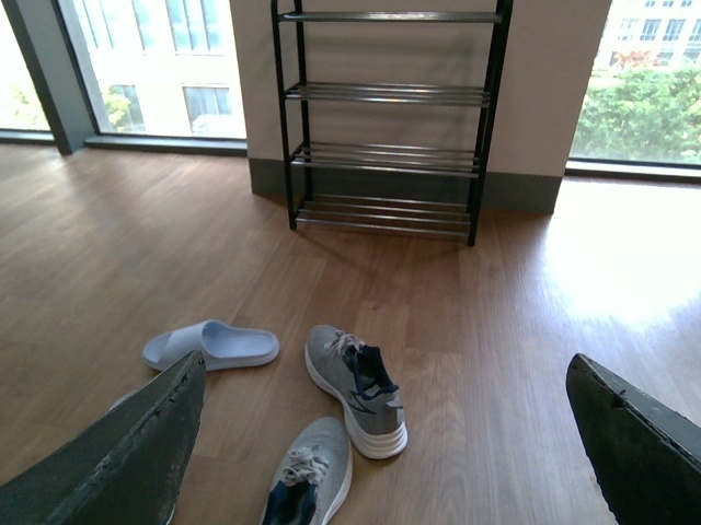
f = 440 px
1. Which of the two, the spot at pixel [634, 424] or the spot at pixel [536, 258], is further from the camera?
The spot at pixel [536, 258] is further away.
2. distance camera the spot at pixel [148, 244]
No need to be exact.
I'd estimate 1.15 m.
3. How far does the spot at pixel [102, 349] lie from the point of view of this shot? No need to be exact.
The spot at pixel [102, 349] sits about 0.83 m away.
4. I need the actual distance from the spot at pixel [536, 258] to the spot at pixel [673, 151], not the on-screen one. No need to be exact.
approx 0.91 m
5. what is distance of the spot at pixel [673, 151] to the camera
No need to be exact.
Around 1.55 m.
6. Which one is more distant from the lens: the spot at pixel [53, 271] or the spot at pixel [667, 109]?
The farther one is the spot at pixel [667, 109].
